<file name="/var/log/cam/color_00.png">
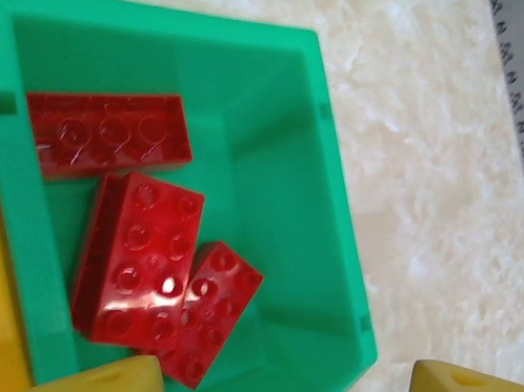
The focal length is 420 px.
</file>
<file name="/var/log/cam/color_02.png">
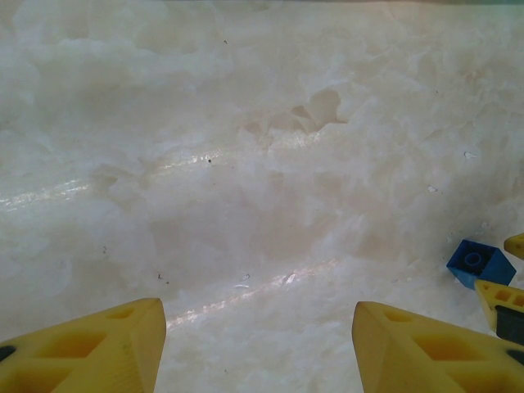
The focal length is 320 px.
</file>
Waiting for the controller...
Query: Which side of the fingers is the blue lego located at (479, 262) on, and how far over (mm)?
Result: 195 mm right
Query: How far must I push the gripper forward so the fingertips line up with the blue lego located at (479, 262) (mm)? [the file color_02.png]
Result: 161 mm
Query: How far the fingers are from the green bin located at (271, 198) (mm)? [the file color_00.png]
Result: 119 mm
